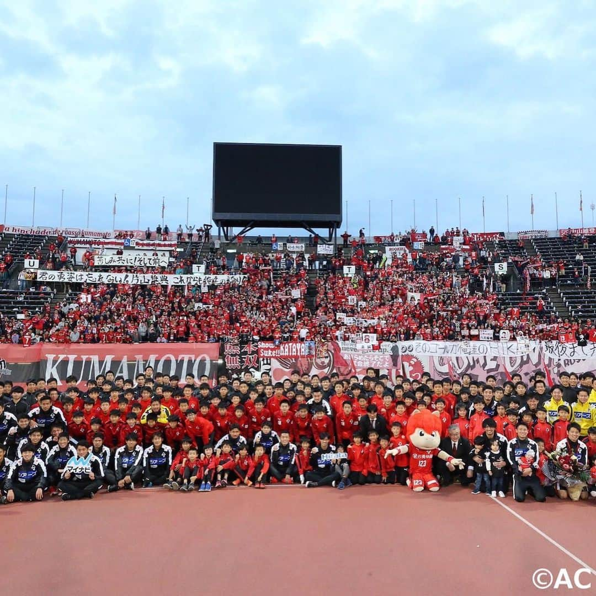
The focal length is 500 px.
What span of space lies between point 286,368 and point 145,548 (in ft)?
30.6

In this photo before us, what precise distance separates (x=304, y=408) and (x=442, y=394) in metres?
2.75

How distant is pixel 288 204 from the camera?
31.0 metres

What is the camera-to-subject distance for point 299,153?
31.3 m

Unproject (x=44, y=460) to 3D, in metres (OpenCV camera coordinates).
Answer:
(-4.06, 2.61, 8.02)

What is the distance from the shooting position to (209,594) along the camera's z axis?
15.4 feet

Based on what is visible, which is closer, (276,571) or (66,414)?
(276,571)

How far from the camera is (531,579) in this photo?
16.3 feet

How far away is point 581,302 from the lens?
2611 cm

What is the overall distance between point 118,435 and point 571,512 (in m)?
7.41

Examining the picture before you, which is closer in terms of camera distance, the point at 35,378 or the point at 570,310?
the point at 35,378

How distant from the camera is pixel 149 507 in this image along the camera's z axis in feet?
24.0

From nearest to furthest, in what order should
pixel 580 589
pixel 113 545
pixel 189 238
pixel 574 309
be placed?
pixel 580 589 < pixel 113 545 < pixel 574 309 < pixel 189 238

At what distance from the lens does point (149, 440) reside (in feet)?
29.8

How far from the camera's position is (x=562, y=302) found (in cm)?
2644

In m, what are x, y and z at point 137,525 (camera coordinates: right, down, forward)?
(-2.09, 2.96, 6.50)

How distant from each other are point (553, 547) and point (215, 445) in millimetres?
5476

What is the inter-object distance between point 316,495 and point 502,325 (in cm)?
1681

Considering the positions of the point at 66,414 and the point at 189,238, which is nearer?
the point at 66,414

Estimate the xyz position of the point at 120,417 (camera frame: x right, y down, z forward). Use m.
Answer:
(-3.25, 2.19, 9.14)

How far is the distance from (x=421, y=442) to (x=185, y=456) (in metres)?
3.99

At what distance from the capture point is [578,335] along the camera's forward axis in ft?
63.5

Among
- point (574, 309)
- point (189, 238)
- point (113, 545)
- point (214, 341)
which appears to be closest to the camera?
point (113, 545)
